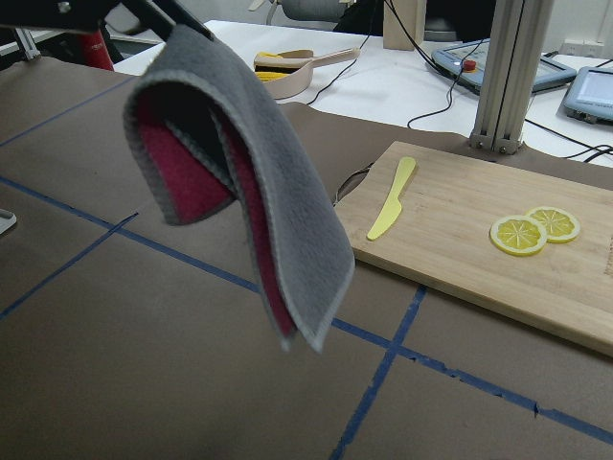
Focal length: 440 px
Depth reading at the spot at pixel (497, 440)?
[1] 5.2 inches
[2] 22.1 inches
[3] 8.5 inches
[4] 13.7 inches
4
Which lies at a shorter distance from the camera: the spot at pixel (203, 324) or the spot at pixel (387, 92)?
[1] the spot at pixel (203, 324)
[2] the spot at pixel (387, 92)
1
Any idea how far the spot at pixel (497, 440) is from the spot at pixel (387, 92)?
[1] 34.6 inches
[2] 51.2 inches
1
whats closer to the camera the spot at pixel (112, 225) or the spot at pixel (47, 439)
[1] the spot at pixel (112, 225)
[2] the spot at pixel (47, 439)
2
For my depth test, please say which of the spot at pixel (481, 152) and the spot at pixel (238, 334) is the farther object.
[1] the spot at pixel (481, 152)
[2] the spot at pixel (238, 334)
1
